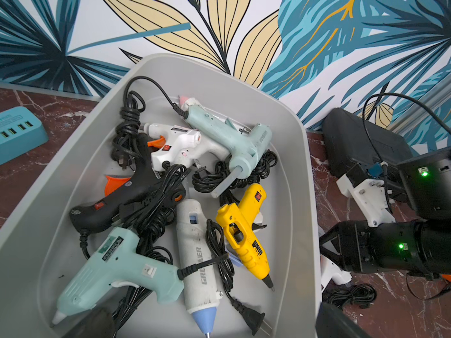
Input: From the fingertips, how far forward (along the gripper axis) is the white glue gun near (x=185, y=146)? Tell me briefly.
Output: Still 28.1 centimetres.
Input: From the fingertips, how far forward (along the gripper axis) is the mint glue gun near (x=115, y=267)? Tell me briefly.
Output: Still 11.0 centimetres.
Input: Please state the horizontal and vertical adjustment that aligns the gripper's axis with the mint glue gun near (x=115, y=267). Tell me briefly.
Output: Move 10.6 centimetres left and 8.3 centimetres down.
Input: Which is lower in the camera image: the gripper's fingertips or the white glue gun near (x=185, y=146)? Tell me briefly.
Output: The gripper's fingertips are lower in the camera image.
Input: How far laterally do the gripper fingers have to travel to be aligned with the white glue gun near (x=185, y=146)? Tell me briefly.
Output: That's 4.6 centimetres left.
